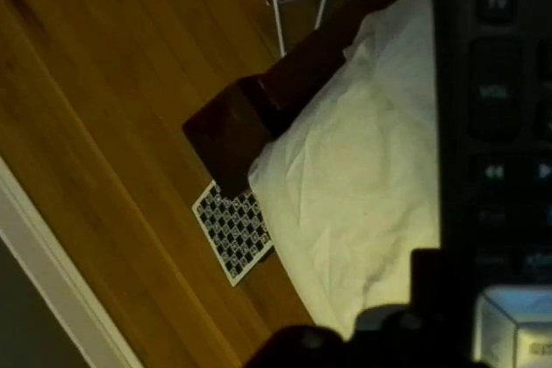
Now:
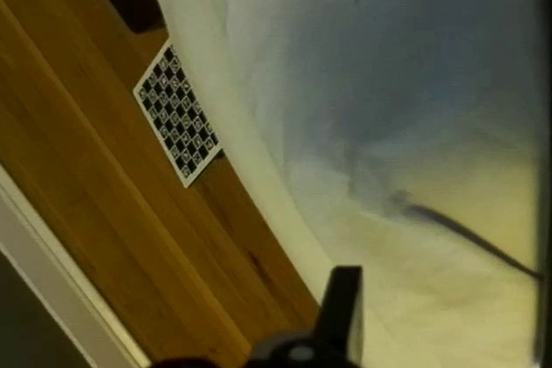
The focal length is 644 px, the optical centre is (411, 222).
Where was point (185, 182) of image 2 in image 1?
[232, 281]
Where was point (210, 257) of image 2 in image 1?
[249, 345]
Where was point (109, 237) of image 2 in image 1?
[163, 328]
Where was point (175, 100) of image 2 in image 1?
[227, 215]
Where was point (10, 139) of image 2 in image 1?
[86, 245]
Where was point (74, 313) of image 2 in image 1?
out of view
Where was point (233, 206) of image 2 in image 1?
[271, 301]
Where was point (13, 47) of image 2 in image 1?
[96, 172]
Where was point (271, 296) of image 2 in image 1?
out of view
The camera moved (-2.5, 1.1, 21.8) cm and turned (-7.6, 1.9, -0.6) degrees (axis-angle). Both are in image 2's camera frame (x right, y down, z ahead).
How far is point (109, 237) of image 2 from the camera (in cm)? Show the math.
Match in image 1: (163, 328)
Lens distortion: small
With the camera's turn undone = (163, 328) rotated by (7.6, -1.9, 0.6) degrees = (141, 240)
Parallax in x = 141 - 109 = 32 px
Pixels from centre = 141 - 411 = -270 px
Depth = (focal length * move right - pixels from centre * move ahead) / parallax = (644 * (-2.5) - (-270) * 21.8) / 32 = (-1610 - (-5886)) / 32 = 4276 / 32 = 133.6 cm
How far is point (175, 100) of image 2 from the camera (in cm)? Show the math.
Match in image 1: (227, 215)
Lens distortion: small
With the camera's turn undone = (227, 215) rotated by (7.6, -1.9, 0.6) degrees = (202, 126)
Parallax in x = 202 - 175 = 27 px
Pixels from centre = 202 - 411 = -209 px
Depth = (focal length * move right - pixels from centre * move ahead) / parallax = (644 * (-2.5) - (-209) * 21.8) / 27 = (-1610 - (-4556.2)) / 27 = 2946.2 / 27 = 109.1 cm
